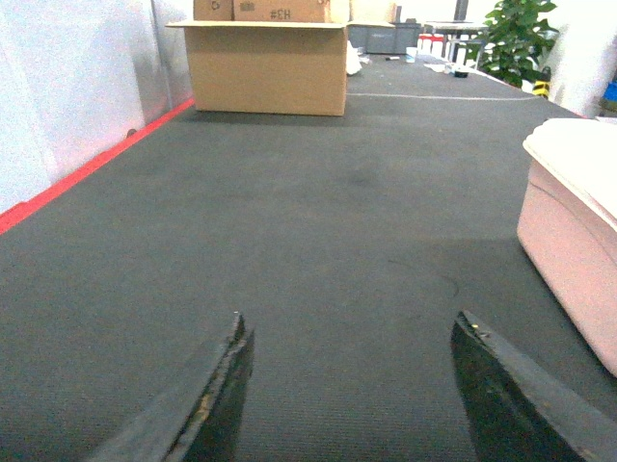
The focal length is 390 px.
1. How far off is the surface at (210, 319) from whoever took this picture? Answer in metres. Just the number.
0.416
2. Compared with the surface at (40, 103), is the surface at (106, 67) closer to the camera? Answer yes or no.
no
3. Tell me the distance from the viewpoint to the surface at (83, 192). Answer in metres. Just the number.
0.690
